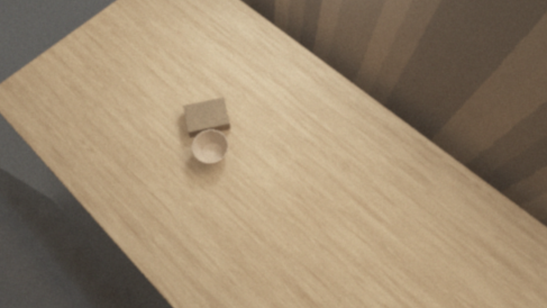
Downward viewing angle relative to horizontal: 68 degrees
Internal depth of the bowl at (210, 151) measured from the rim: 5 cm
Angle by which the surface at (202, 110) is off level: 0 degrees
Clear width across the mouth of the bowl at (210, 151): 10 cm
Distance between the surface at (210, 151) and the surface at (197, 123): 9 cm
